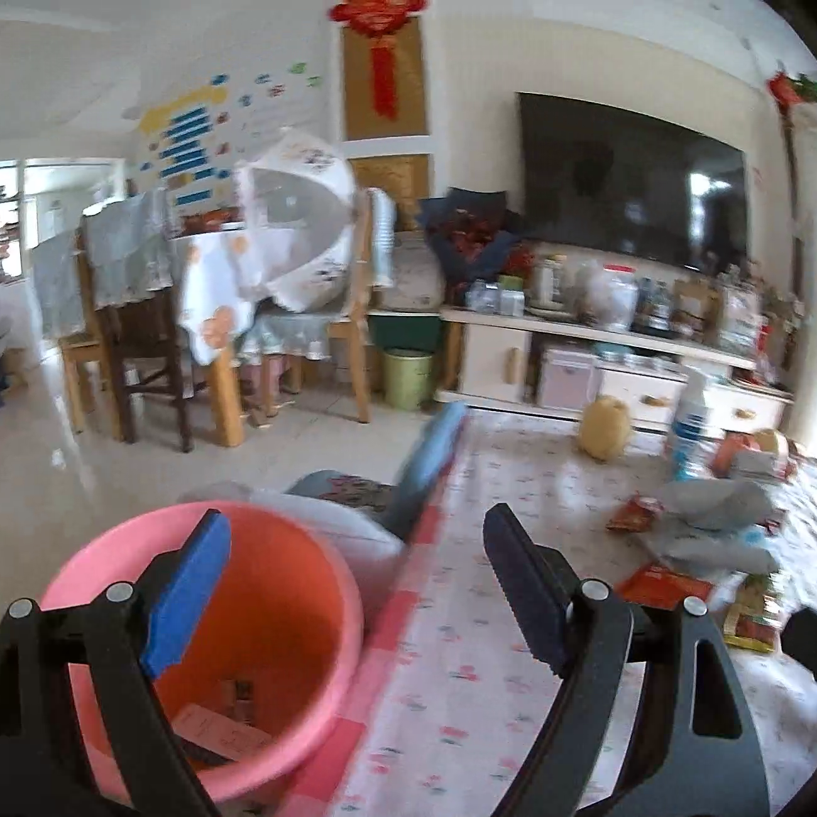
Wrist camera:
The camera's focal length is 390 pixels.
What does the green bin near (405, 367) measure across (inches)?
Just about 7.8 inches.
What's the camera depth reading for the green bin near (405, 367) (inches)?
Roughly 62.4 inches.
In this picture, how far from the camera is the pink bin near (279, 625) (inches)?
10.7 inches, roughly.
